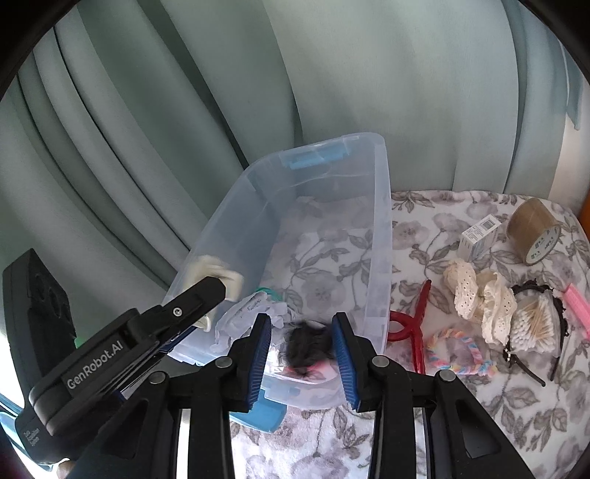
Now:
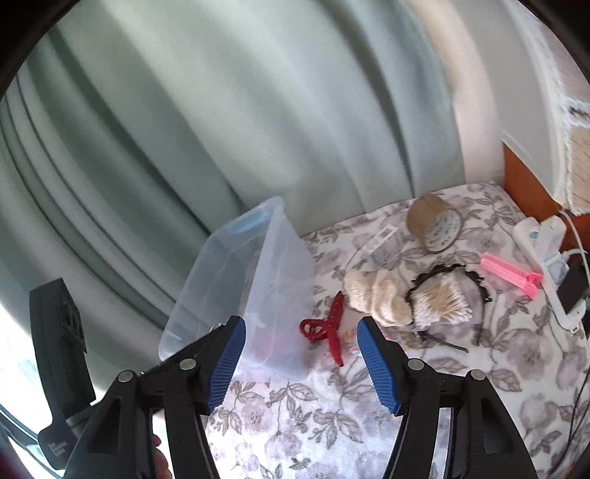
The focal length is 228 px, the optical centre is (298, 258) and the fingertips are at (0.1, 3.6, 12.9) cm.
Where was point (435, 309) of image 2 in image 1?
[533, 332]
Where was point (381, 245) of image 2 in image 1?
[483, 237]
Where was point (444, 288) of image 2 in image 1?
[542, 310]
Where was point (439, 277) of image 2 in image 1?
[534, 295]
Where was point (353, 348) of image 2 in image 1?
[439, 361]
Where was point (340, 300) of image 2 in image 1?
[426, 292]
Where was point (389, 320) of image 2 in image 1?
[495, 336]
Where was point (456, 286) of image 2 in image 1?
[549, 311]
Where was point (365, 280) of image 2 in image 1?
[475, 278]
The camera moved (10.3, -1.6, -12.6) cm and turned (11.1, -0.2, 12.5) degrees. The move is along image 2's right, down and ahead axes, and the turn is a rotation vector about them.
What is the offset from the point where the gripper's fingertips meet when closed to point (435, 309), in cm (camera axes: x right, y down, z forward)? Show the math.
In image 1: (533, 332)
Lens distortion: too large to triangulate
Depth: about 25.0 cm
Right of the camera: about 17.6 cm
Down from the camera: about 6.5 cm
Offset = (right, down, depth) - fingertips = (17.6, 6.5, 25.0) - (0.1, 3.6, 12.9) = (17.5, 2.9, 12.1) cm
Would the fingertips close on that exact spot? no
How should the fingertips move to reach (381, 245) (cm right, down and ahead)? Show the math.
In image 1: (483, 237)
Lens distortion: too large to triangulate
Depth: about 35.5 cm
Right of the camera: about 13.6 cm
Down from the camera: about -2.2 cm
Offset = (right, down, depth) - fingertips = (13.6, -2.2, 35.5) - (0.1, 3.6, 12.9) = (13.5, -5.8, 22.6) cm
Would the fingertips close on that exact spot? no
